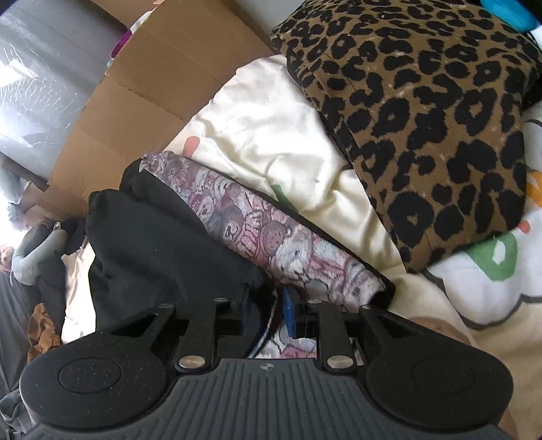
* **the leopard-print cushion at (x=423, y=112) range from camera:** 11.7 centimetres
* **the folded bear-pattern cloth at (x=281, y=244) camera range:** 17.4 centimetres
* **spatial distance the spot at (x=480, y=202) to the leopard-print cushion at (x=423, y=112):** 6.3 centimetres
